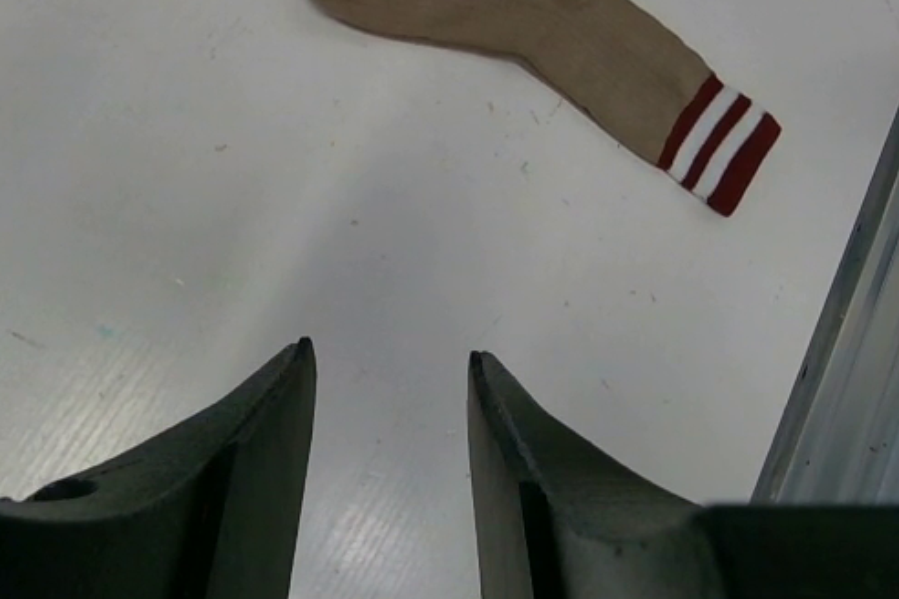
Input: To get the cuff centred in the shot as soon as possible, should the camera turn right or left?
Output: Right.
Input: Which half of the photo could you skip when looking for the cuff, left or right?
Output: Left.
